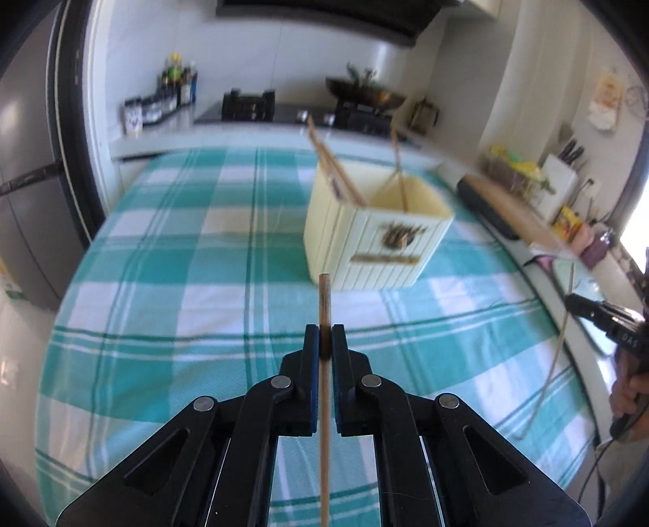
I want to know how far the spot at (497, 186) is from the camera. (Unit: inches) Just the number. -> 26.1
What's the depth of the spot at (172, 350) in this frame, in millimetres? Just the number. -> 219
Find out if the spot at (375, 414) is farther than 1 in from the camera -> Yes
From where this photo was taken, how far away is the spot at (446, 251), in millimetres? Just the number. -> 443
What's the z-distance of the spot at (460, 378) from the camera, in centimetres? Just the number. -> 25.8
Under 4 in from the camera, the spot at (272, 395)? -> Yes
